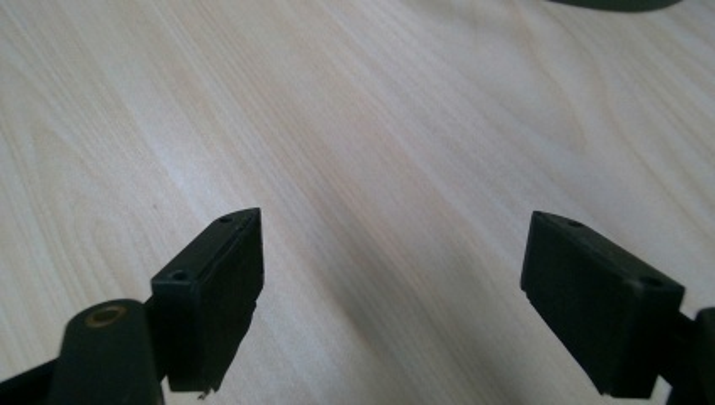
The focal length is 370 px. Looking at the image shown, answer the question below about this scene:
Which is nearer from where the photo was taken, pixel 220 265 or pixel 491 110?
pixel 220 265

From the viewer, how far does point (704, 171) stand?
0.127 metres

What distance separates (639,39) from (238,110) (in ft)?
0.516

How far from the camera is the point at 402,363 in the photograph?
127 mm

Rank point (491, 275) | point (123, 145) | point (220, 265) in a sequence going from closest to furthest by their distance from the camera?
point (220, 265) → point (491, 275) → point (123, 145)

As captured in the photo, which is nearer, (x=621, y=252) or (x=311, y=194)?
(x=621, y=252)

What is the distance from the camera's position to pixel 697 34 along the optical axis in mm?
136

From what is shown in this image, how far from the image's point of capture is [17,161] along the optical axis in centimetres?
15.5

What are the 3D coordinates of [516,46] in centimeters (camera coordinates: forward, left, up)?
(14.2, -6.2, 6.1)

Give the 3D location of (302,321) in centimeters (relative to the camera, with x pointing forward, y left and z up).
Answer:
(13.3, 2.0, -4.3)

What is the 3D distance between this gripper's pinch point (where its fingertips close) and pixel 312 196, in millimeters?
39

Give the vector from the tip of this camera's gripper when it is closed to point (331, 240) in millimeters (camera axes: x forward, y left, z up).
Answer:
(25, 18, -8)

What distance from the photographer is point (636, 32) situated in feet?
0.453

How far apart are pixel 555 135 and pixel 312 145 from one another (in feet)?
0.299

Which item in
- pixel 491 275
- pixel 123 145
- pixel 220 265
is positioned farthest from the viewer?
pixel 123 145

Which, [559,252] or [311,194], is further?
[311,194]

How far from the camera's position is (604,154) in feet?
0.432

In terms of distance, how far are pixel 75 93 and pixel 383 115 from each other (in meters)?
0.134

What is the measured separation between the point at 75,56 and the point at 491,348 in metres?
0.209

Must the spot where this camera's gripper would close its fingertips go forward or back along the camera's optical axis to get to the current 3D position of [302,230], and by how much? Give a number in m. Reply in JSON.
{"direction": "forward", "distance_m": 0.026}

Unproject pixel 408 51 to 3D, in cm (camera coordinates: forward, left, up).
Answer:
(14.6, -2.1, 6.0)

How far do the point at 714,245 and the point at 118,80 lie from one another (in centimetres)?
23.6

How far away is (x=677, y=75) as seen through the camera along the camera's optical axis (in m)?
0.134

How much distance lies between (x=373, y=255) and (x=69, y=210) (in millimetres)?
126

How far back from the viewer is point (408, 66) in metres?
0.145

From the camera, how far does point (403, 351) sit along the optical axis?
5.04 inches

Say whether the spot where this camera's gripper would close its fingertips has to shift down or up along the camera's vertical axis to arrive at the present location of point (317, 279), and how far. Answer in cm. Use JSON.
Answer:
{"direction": "down", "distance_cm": 2.2}
